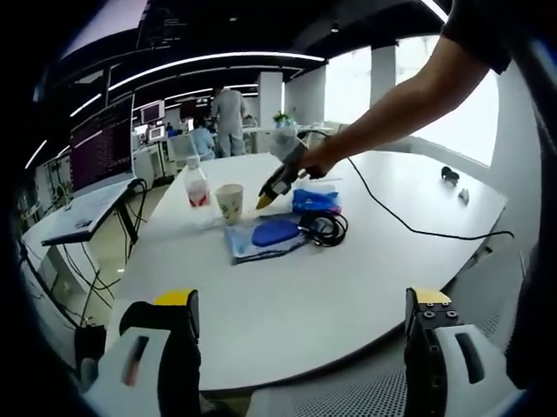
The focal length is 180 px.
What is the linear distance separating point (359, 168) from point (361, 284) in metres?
0.744

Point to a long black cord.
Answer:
(414,230)

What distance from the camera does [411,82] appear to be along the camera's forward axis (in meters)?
0.209

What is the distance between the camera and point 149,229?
40.0 centimetres

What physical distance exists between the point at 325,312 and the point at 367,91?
3.776 metres

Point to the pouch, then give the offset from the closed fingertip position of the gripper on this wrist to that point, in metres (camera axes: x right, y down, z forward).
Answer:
[265,236], offset (-0.062, -0.003, 0.258)

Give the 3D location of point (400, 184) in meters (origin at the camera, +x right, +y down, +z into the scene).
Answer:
(0.468, -0.133, 0.727)

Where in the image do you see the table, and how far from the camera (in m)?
(287,304), 0.255 m

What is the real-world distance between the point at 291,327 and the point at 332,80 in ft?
15.797

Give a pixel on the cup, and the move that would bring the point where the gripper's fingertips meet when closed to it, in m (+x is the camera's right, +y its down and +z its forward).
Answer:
(230, 201), offset (-0.153, -0.079, 0.288)

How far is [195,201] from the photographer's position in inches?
14.79

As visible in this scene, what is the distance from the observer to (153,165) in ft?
8.999

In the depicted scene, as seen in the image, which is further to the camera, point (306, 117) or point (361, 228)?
point (306, 117)

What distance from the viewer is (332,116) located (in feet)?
12.942

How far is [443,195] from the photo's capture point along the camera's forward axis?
0.660 m

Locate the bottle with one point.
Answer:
(197, 185)

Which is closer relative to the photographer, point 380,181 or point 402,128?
point 402,128

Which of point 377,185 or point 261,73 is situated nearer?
point 377,185

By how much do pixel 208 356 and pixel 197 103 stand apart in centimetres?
368.0

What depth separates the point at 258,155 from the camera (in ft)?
3.665

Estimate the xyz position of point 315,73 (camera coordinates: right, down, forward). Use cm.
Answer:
(52.7, -395.2, 403.9)

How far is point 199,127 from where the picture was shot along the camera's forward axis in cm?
214.0
